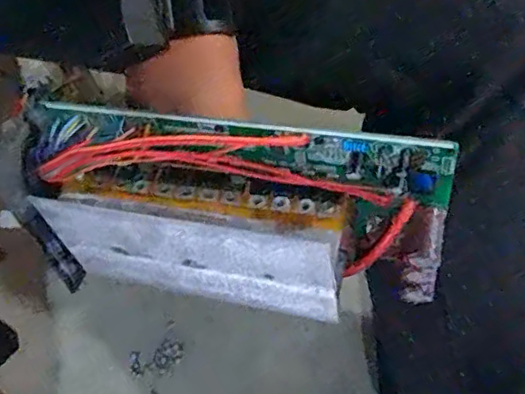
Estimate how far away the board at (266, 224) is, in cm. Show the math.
Edges: (26, 172), (447, 216)
Real span ≈ 21.2 cm
Span in the image = √((447 − 26)² + (216 − 172)²) = 423 px
Focal length ≈ 600 px
Distance from the camera = focal length × real span / span in the image = 600 × 21.2 / 423 = 30.1 cm
